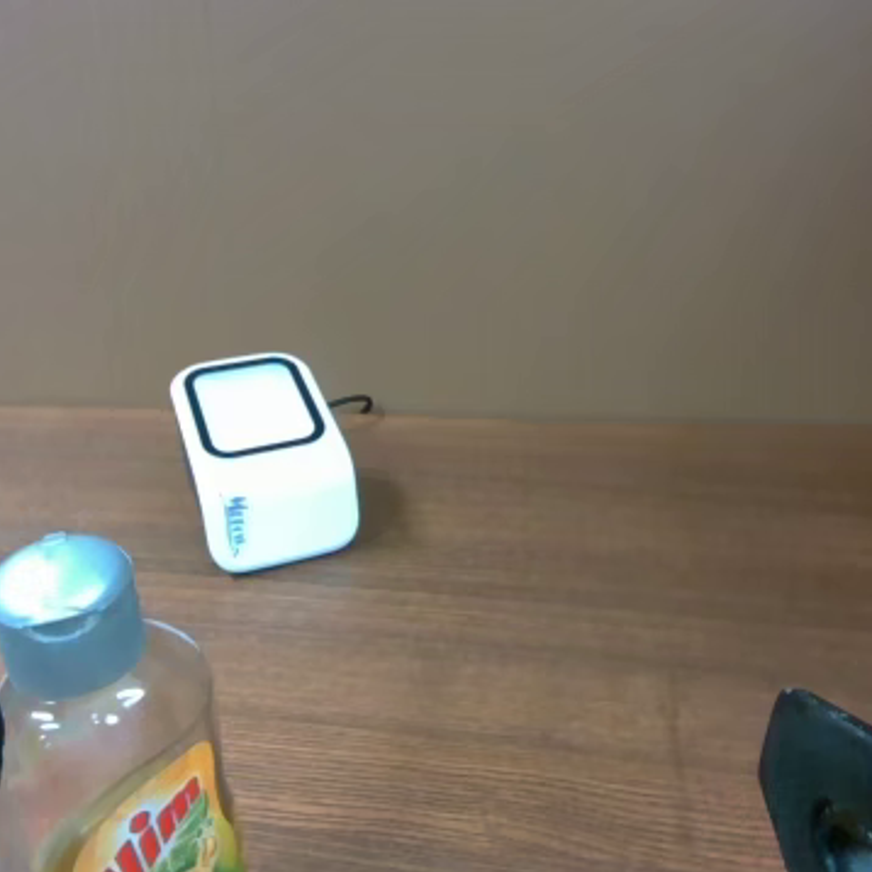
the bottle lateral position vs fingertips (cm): 6 left
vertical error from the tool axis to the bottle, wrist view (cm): 8 down
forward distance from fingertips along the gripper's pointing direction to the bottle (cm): 6
